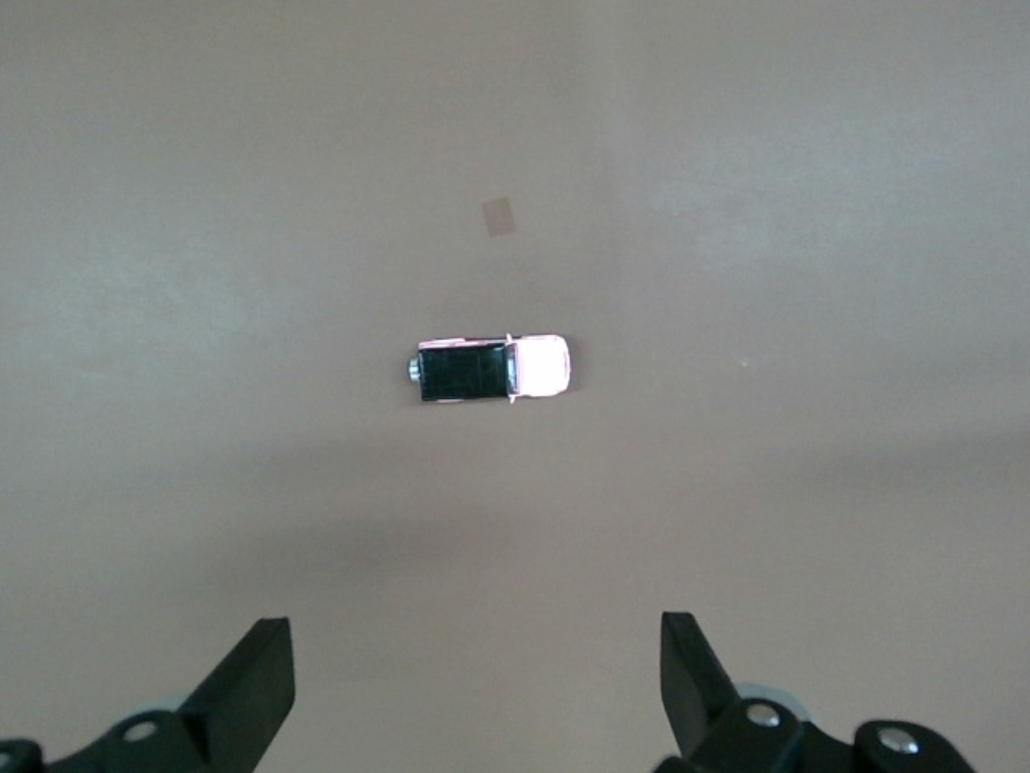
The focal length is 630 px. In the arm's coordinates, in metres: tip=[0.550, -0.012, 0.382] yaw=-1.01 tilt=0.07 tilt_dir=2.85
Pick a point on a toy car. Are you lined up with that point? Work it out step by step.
Toy car: at (527, 366)
Where the gripper would land: (532, 404)
Gap right in the picture ≈ -0.003 m
Gap up in the picture ≈ 0.036 m
Picture right, in the arm's axes = (cos(yaw), sin(yaw)) = (cos(-1.01), sin(-1.01)) = (0.532, -0.847)
Picture up, in the arm's axes = (-sin(yaw), cos(yaw)) = (0.847, 0.532)
Move = gap right × picture right + gap up × picture up = -0.003 × (0.532, -0.847) + 0.036 × (0.847, 0.532) = (0.029, 0.022) m
Goal = tip + move = (0.550, -0.012) + (0.029, 0.022) = (0.579, 0.010) m
Distance to move = √(0.029² + 0.022²) = 0.036 m
Lined up (within 0.02 m)? 0.036 ≥ 0.02, so no
